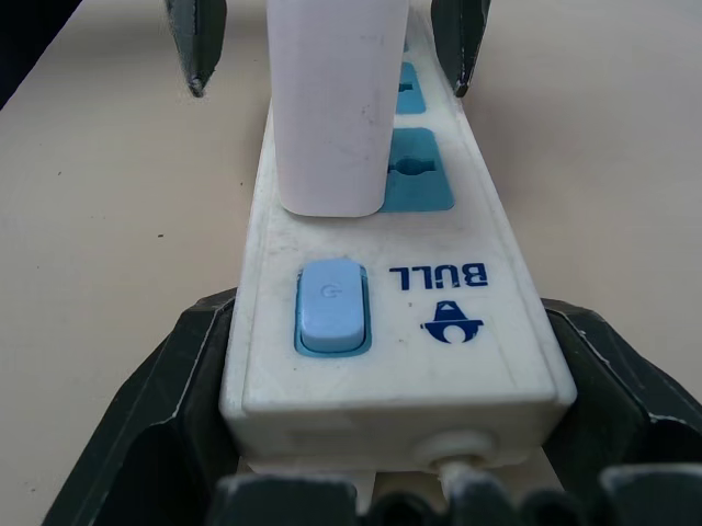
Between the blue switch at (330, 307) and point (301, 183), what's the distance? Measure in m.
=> 0.028 meters
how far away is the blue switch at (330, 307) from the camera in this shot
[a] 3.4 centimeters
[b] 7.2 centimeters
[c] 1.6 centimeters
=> [b]
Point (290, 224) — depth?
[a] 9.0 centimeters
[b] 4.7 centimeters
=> [a]
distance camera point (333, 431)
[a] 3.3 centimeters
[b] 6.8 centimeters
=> [b]
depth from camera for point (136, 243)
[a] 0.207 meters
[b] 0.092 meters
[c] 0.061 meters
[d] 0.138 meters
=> [d]
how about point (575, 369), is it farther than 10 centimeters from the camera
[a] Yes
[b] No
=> [b]
